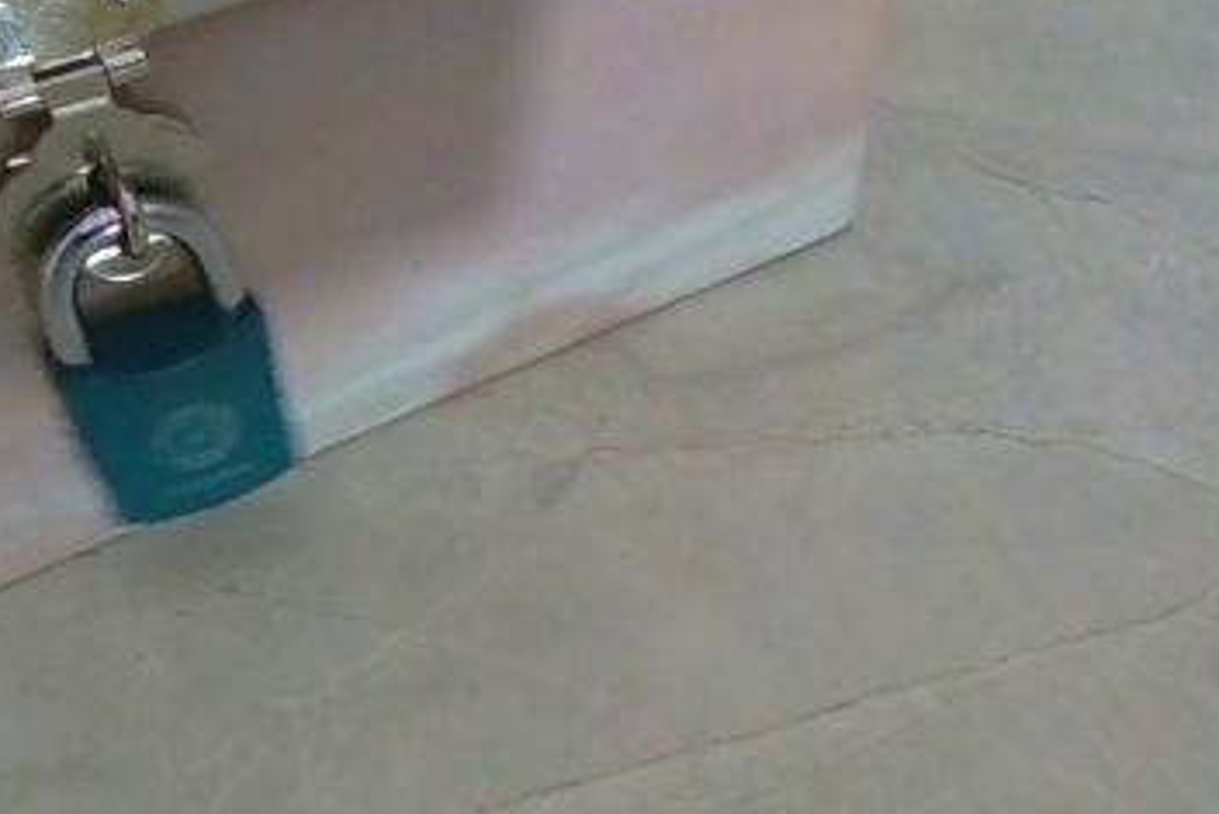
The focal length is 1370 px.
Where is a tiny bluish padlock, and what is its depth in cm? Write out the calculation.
Position in the image: (167, 386)
Edge pixels: (60, 397), (260, 311)
Size in pixels = √((260 - 60)² + (397 - 311)²) = 218 px
Real size ≈ 2.4 cm
Depth = focal length × real size / size in pixels = 1370 × 2.4 / 218 = 15.1 cm
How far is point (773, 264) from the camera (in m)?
0.223
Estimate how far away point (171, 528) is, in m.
0.186
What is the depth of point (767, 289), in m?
0.220
